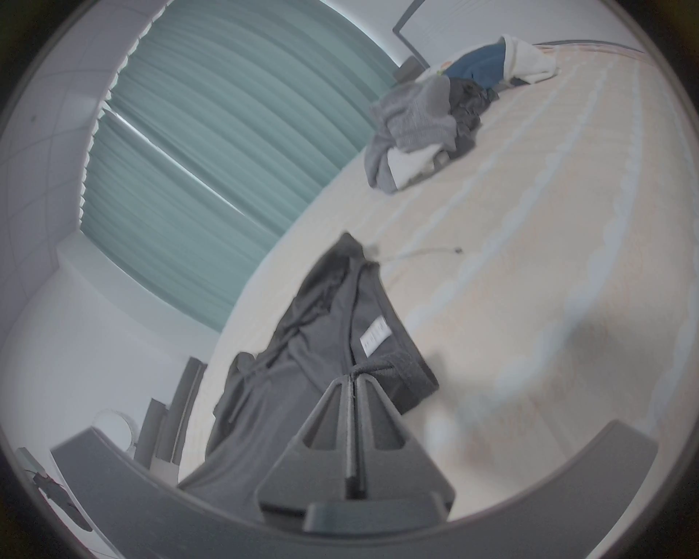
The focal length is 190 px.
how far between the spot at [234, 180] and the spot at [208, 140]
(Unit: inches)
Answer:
15.7 inches.
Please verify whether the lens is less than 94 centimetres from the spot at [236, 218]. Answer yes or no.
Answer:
No.
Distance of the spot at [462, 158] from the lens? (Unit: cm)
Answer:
20.8 centimetres.
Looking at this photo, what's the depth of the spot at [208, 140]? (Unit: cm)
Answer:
102.3 centimetres.
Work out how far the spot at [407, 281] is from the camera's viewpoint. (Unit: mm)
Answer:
173 millimetres.
